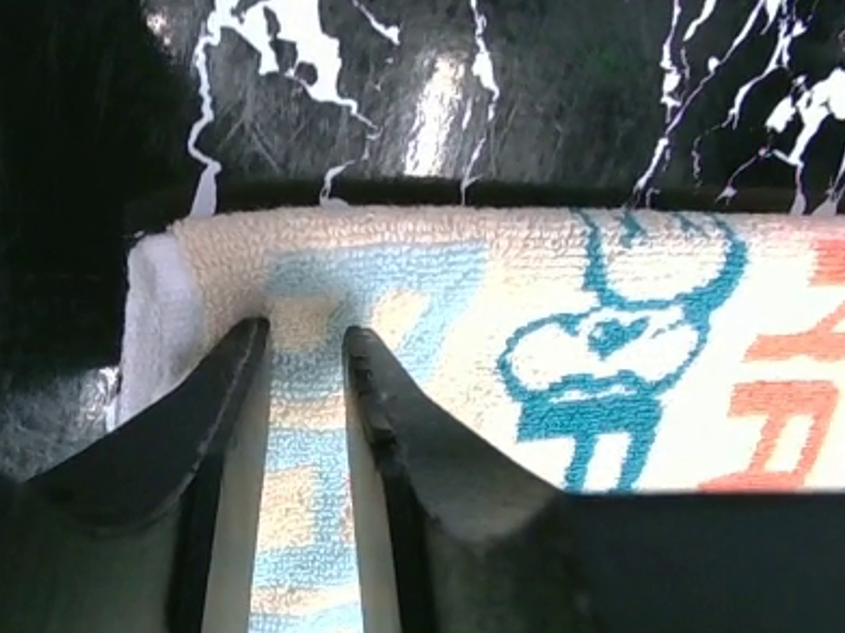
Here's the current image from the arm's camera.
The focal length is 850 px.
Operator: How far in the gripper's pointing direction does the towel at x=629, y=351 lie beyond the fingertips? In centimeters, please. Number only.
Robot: 1.6
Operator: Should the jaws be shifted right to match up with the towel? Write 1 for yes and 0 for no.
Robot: 1
